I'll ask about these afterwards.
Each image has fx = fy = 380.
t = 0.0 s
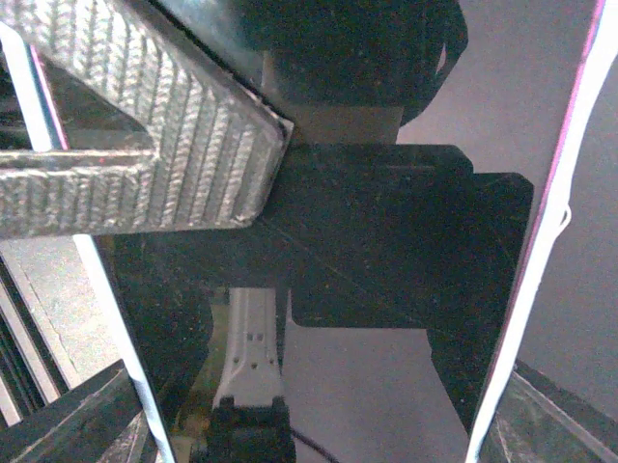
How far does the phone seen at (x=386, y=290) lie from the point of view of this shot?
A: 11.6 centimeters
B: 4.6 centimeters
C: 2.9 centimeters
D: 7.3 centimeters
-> D
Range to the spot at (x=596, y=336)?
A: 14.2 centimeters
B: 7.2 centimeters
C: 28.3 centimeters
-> C
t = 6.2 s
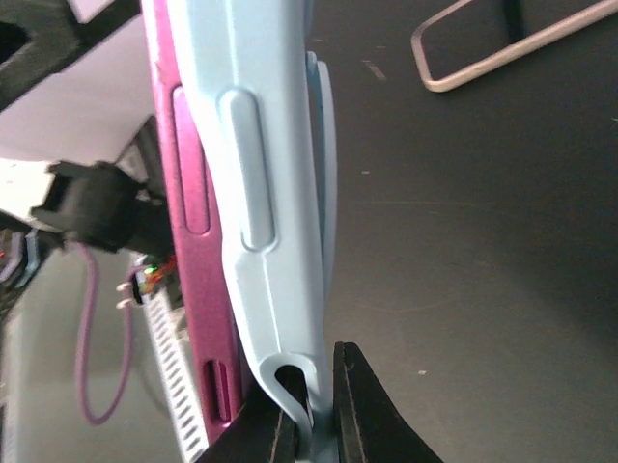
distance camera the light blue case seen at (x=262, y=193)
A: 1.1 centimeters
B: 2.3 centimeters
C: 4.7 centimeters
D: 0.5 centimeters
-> C
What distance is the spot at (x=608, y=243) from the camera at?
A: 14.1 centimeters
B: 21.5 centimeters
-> B
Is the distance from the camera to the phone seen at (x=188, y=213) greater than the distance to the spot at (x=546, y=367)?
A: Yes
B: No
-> B
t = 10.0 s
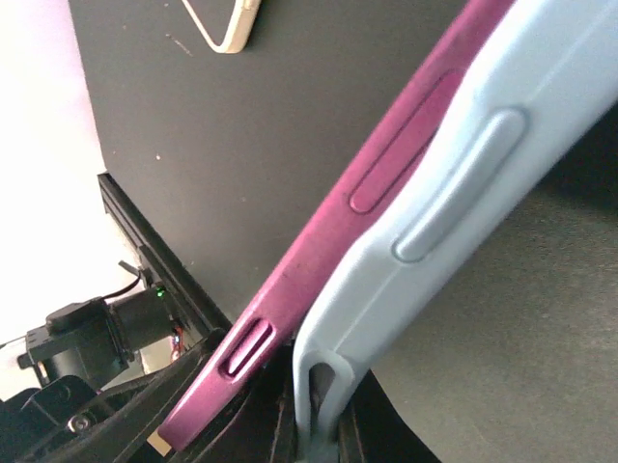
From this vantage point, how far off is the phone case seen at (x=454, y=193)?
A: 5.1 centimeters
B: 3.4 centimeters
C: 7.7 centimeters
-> A
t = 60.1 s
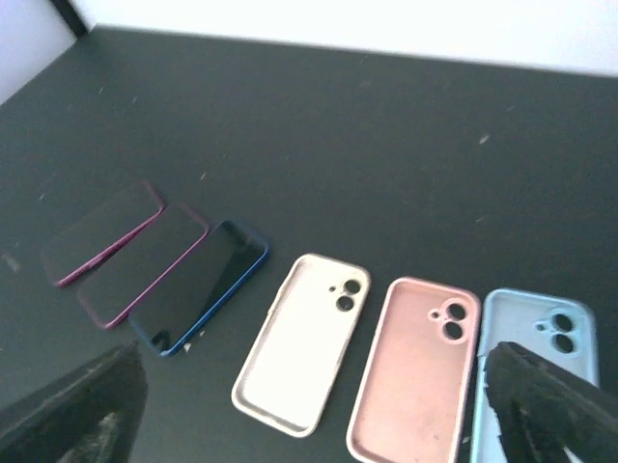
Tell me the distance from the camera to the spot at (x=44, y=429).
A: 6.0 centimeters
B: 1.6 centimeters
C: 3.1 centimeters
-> A
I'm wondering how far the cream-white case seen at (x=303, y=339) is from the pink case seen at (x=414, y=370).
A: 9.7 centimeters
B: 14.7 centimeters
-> A
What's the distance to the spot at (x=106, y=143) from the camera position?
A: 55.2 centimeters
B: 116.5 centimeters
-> A
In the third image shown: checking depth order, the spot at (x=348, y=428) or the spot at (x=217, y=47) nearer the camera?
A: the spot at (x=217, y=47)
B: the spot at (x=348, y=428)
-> B
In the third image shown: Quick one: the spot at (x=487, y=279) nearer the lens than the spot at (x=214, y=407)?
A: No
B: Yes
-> A
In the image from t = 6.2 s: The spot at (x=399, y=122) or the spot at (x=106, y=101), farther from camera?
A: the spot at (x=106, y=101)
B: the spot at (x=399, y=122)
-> A
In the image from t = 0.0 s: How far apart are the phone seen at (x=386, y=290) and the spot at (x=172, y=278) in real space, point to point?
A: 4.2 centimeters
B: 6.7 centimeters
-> A
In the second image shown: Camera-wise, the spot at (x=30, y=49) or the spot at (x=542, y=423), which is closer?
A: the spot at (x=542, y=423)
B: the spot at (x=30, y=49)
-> B
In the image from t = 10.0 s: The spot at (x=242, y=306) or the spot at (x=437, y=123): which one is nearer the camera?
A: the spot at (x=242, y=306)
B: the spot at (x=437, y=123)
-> B
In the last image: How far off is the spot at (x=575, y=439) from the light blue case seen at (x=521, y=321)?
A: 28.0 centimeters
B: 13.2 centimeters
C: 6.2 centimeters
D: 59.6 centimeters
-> A
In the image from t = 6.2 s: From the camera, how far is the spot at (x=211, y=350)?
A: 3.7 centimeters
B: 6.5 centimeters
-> B
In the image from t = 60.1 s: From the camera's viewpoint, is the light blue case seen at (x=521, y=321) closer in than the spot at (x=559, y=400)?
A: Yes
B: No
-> B
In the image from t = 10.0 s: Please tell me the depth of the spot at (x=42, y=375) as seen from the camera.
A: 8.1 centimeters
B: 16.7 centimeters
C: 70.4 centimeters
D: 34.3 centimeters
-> D
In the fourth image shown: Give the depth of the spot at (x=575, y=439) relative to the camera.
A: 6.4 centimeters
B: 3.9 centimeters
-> A
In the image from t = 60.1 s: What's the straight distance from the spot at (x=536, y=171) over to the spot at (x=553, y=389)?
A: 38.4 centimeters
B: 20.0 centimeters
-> A
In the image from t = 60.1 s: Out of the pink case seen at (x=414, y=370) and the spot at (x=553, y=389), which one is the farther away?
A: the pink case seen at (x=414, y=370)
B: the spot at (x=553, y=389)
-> A
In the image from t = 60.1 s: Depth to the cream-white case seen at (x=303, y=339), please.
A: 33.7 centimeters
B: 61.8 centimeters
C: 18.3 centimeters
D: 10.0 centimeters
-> A
